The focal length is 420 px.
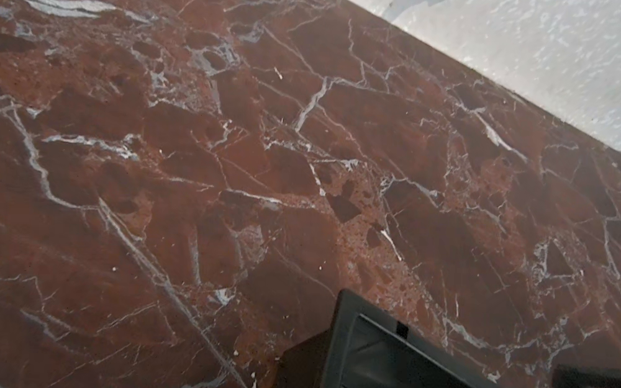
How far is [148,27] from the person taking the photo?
32.1 centimetres

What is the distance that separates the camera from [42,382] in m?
0.18

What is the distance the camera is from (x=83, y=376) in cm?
19.0

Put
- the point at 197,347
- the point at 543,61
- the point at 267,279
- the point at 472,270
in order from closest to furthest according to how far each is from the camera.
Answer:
the point at 197,347 → the point at 267,279 → the point at 472,270 → the point at 543,61

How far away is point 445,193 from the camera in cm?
41.6

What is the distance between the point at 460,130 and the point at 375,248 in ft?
0.70

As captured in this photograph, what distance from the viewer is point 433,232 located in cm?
37.9

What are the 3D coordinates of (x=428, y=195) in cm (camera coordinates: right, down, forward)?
(10.7, 0.3, 40.2)

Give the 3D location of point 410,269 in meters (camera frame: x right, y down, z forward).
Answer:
(0.079, 0.058, 0.344)

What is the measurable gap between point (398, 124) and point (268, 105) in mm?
146

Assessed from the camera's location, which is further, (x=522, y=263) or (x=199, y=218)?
(x=522, y=263)

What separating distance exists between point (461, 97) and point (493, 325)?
0.855ft

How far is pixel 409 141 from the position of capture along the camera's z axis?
0.43 metres

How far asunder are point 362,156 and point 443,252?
10.4 cm

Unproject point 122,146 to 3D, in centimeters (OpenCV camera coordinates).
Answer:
(-12.2, -2.9, 26.2)

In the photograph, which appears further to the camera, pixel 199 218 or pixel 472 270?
pixel 472 270

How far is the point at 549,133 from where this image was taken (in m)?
0.60

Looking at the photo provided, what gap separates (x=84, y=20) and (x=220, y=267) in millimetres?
194

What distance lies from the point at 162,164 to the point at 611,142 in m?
0.74

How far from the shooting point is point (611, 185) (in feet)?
2.03

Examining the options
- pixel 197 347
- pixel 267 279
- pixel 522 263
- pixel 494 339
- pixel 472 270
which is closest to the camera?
pixel 197 347

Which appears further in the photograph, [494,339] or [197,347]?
[494,339]

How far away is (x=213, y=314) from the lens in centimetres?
24.1
